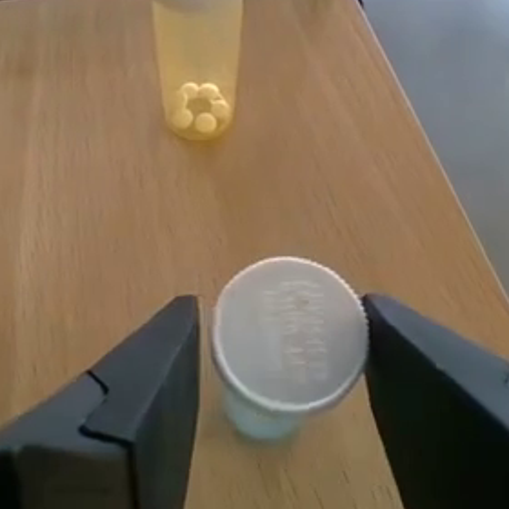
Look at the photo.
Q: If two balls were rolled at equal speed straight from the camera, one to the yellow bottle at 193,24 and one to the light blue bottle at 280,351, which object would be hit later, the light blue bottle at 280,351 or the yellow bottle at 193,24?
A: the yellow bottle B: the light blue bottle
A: A
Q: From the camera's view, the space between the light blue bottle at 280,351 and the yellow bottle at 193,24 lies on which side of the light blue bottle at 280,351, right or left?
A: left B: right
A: A
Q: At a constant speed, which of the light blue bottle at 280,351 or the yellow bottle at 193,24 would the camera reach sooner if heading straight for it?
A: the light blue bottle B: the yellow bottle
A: A
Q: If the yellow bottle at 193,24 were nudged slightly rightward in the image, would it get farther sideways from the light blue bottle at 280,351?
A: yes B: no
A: B
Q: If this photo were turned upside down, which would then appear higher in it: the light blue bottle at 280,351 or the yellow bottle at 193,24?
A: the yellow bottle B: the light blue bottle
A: B
